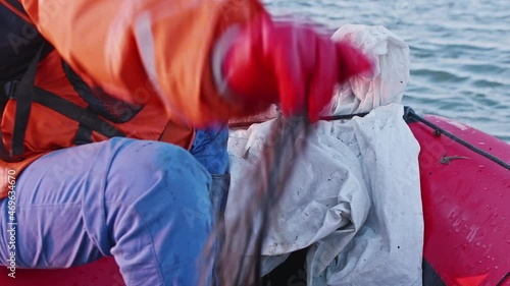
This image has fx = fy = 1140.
The red rubber glove measures 0.13 m across.
The red rubber glove lies at roughly 1.61 m from the camera.
